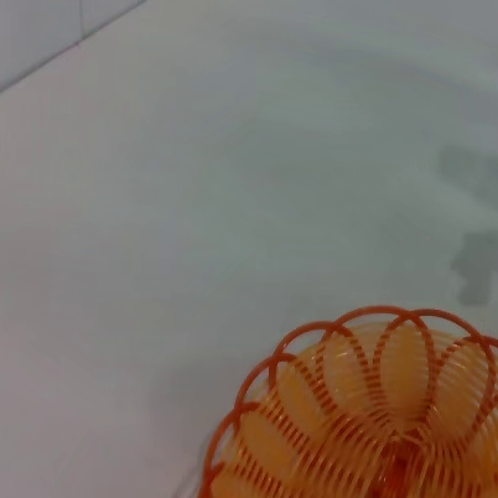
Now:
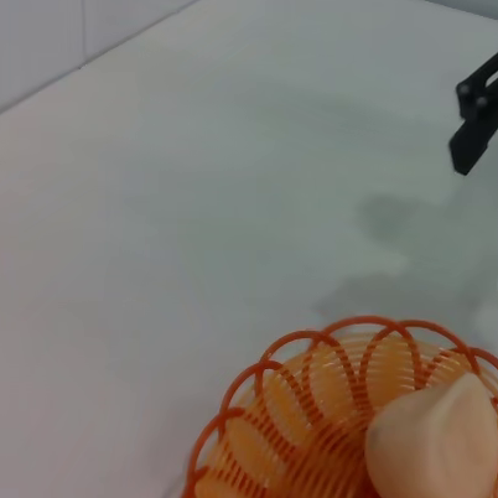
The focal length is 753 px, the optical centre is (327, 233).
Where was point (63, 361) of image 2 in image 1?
[75, 349]
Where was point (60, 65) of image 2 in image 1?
[61, 38]
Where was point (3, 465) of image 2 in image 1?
[17, 457]
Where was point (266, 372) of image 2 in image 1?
[280, 364]
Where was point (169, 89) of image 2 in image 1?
[173, 63]
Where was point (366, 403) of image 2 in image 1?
[379, 392]
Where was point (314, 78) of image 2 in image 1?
[320, 50]
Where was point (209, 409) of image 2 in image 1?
[222, 397]
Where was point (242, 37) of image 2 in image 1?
[246, 7]
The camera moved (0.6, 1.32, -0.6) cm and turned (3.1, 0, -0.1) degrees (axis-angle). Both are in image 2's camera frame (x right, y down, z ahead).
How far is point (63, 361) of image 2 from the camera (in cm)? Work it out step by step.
In image 1: (75, 349)
Lens distortion: small
With the camera's turn undone = (75, 349) rotated by (-3.1, 0, 0.1) degrees = (72, 391)
Shift in y = 391 − 361 = 30 px
Pixels from centre = 391 − 233 = 158 px
Depth = (focal length × move down − pixels from centre × move ahead) ÷ shift = (753 × 1.32 − 158 × (-0.6)) ÷ 30 = (993.96 − (-94.8)) ÷ 30 = 1088.76 ÷ 30 = 36.3 cm
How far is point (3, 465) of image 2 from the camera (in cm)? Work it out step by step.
In image 1: (17, 457)
Lens distortion: small
With the camera's turn undone = (17, 457) rotated by (-3.1, 0, 0.1) degrees = (11, 502)
Shift in y = 502 − 465 = 37 px
Pixels from centre = 502 − 233 = 269 px
Depth = (focal length × move down − pixels from centre × move ahead) ÷ shift = (753 × 1.32 − 269 × (-0.6)) ÷ 37 = (993.96 − (-161.4)) ÷ 37 = 1155.36 ÷ 37 = 31.2 cm
